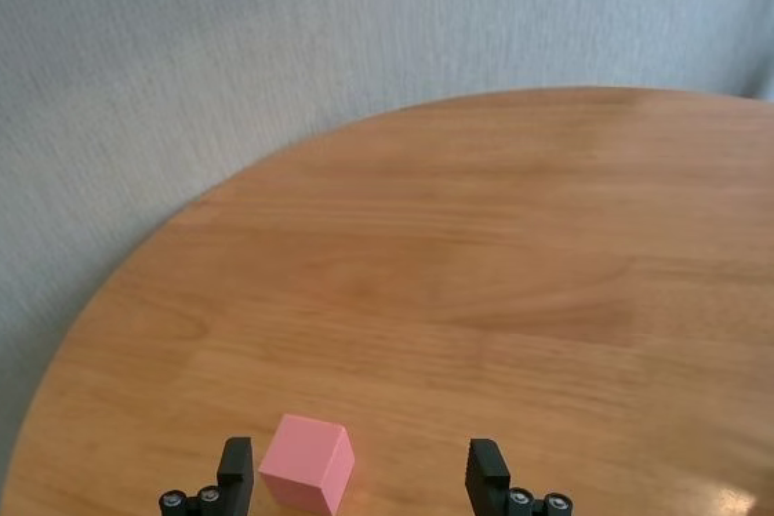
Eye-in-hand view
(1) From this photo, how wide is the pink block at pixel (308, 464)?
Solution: ~4.0 centimetres.
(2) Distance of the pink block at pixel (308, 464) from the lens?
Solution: ~22.9 centimetres.
